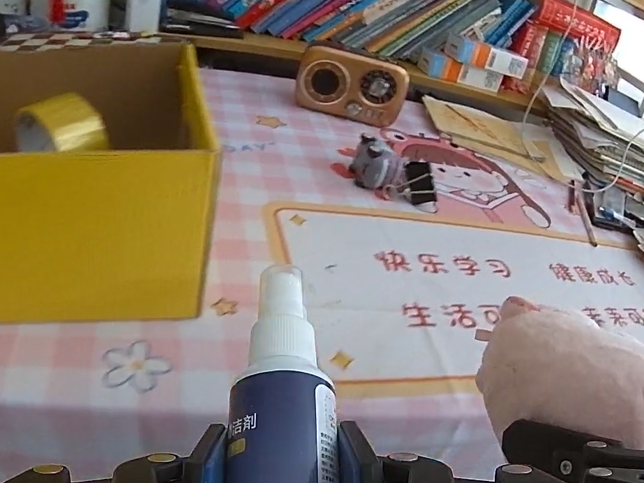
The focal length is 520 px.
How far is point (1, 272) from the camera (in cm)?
26.3
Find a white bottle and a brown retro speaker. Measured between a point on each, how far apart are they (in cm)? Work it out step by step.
White bottle: pixel (279, 477), depth ≈ 12.1 cm
Brown retro speaker: pixel (338, 80), depth ≈ 60.0 cm
Difference in the image plane ≈ 33.0 cm
Depth difference = 60.0 - 12.1 = 47.9 cm
Distance = √(difference in the image plane² + depth difference²) = √(33.0² + 47.9²) = 58.2 cm
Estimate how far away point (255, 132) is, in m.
0.554
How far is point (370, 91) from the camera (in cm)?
60.3
